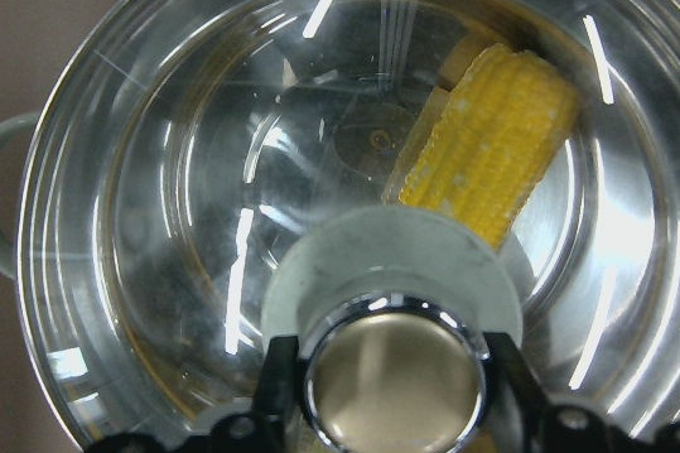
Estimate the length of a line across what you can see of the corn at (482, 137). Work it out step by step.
Real size ≈ 4.9 cm
Opposite edges: (440, 111), (543, 176)
Apparent size = √((543 - 440)² + (176 - 111)²) = 122 px
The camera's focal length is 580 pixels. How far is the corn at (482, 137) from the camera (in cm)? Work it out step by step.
Depth = focal length × real size / apparent size = 580 × 4.9 / 122 = 23.3 cm
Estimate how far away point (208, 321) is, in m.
0.27
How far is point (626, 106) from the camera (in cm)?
20.0
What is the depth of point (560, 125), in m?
0.23
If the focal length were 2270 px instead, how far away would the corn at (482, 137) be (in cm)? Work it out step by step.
Depth = focal length × real size / apparent size = 2270 × 4.9 / 122 = 91.2 cm
